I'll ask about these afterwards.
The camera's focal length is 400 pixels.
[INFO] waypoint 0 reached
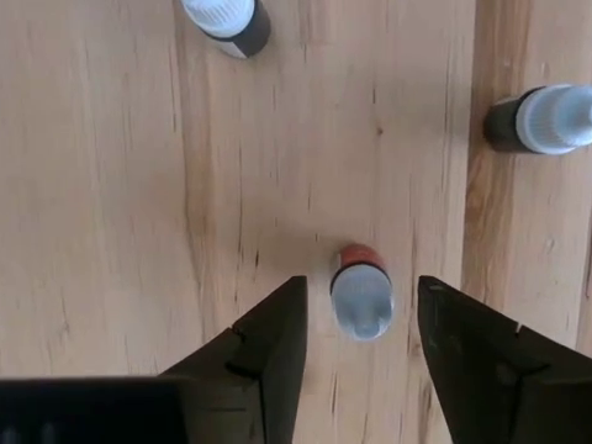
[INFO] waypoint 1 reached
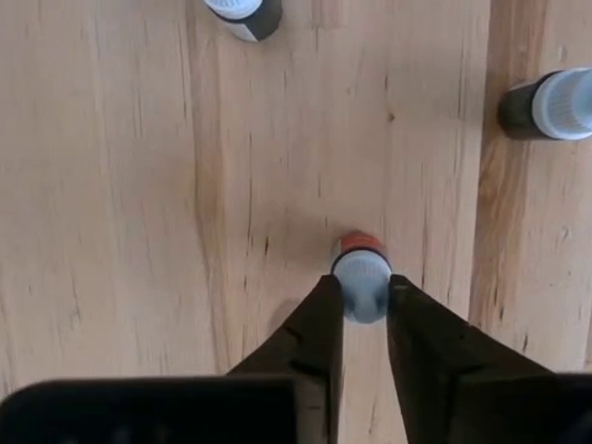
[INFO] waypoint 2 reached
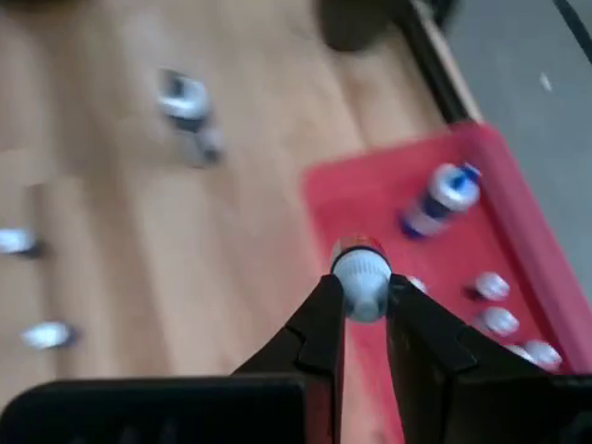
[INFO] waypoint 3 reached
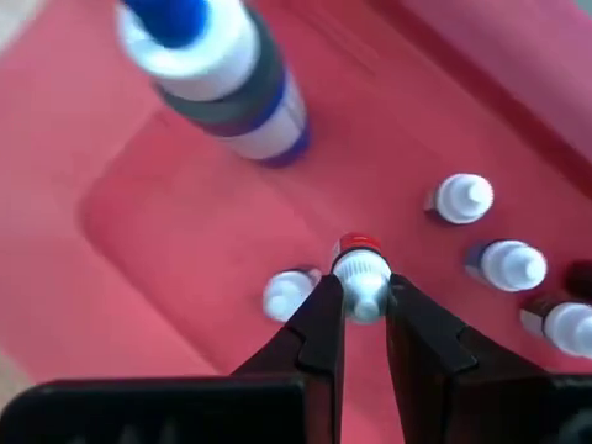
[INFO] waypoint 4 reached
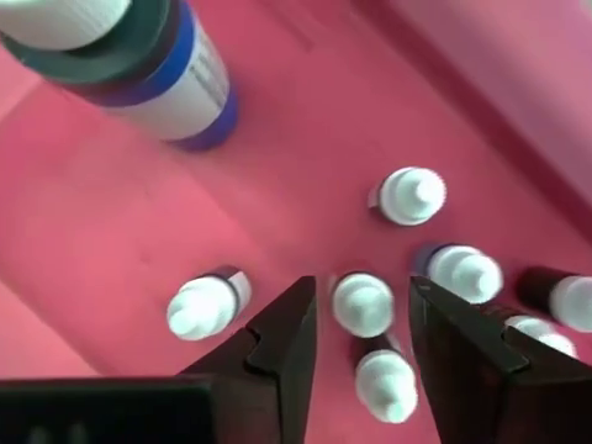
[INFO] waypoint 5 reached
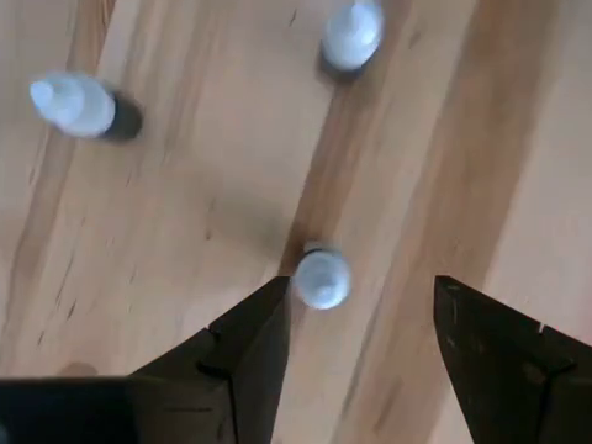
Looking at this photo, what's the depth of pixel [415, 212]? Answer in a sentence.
It's roughly 0.165 metres from the lens.
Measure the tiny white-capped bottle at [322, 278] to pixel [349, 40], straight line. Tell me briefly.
approx 0.074 metres
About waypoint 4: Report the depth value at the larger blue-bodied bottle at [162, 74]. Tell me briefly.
0.087 metres from the camera.
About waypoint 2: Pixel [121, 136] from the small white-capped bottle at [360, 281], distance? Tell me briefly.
Looks like 0.354 metres.
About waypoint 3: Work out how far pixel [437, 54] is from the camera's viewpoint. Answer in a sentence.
It's roughly 0.166 metres from the lens.
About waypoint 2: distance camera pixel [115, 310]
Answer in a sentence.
The depth is 0.343 metres.
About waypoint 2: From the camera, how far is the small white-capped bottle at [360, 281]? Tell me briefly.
Maybe 0.105 metres.
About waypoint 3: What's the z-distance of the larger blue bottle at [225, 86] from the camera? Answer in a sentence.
It's about 0.095 metres away.
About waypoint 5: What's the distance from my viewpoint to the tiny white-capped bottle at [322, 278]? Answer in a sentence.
That's 0.124 metres.
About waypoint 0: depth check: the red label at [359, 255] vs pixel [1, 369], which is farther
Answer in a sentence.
Pixel [1, 369] is the more distant one.
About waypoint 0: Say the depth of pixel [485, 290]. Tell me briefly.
Maybe 0.139 metres.
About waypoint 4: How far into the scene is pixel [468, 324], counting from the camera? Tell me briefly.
Around 0.073 metres.
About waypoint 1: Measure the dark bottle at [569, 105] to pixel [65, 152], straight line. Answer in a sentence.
That's roughly 0.157 metres.
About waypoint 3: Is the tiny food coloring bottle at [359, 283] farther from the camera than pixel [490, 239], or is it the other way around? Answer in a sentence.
Pixel [490, 239] is the farther one.
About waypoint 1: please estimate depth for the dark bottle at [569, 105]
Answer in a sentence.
The camera is 0.091 metres from the dark bottle at [569, 105].
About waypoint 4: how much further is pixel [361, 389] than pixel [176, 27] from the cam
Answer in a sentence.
It's 0.035 metres deeper.
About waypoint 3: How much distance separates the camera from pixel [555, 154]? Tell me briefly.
Depth: 0.153 metres.
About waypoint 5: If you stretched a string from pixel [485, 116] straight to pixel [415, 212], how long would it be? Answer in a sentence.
It comes to 0.050 metres.
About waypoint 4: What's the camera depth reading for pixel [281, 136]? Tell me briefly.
About 0.153 metres.
